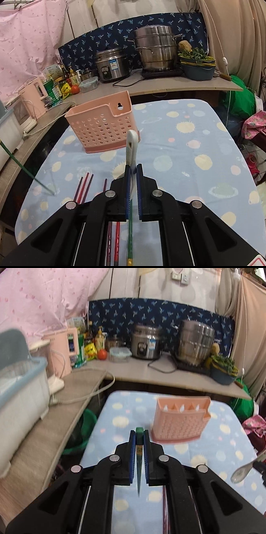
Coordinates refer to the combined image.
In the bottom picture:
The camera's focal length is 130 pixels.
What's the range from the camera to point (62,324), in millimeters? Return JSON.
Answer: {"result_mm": 686}
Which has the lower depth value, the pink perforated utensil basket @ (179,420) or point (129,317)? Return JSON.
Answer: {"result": "pink perforated utensil basket @ (179,420)"}
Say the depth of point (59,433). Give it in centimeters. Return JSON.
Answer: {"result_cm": 31.7}
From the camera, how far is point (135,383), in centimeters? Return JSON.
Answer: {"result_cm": 71.8}
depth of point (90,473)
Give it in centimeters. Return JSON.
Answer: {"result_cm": 6.7}
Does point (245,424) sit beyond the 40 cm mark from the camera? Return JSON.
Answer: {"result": true}
